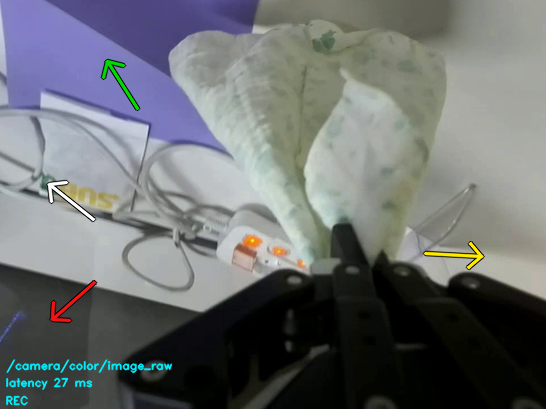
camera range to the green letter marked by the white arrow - 22.1 inches
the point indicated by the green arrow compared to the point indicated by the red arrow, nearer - The point indicated by the green arrow
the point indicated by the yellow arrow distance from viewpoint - 25.1 inches
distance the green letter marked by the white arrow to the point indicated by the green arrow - 7.7 inches
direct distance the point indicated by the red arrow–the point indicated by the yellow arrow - 26.6 inches
